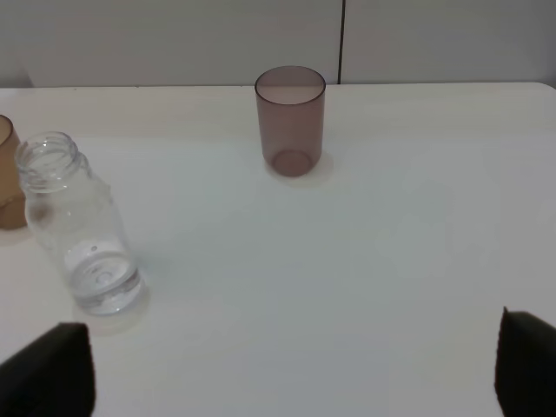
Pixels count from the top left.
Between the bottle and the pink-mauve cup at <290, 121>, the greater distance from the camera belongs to the pink-mauve cup.
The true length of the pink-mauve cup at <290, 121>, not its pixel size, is 11.1 cm.
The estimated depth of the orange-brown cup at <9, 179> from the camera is 48.1 cm.
